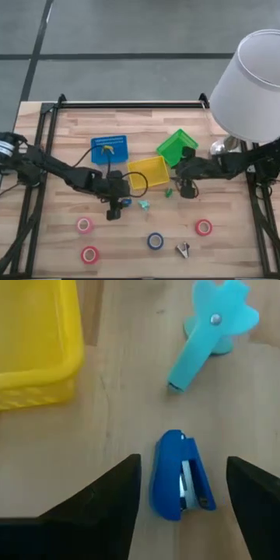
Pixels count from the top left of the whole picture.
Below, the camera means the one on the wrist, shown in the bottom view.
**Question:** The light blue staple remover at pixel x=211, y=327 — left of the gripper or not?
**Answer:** no

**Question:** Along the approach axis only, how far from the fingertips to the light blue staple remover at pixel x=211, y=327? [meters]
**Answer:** 0.023 meters or so.

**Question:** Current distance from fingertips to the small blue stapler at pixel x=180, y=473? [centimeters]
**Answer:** roughly 0.5 centimeters

